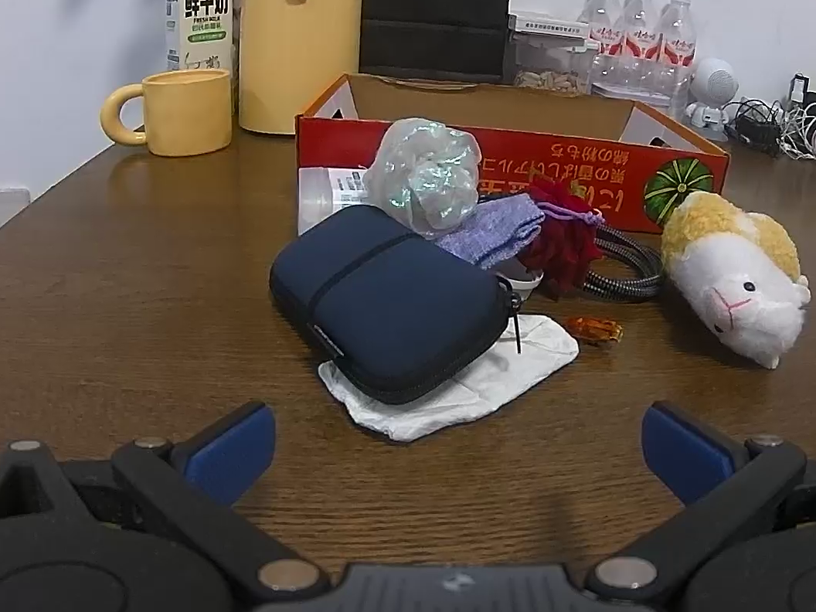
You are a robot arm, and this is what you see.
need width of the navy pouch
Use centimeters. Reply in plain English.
Maybe 6.4 cm.
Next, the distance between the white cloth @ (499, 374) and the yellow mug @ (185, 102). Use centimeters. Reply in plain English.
43.5 cm
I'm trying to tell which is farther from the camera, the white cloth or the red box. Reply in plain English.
The red box sits farther back.
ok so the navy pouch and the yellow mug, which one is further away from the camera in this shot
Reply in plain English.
The yellow mug is farther.
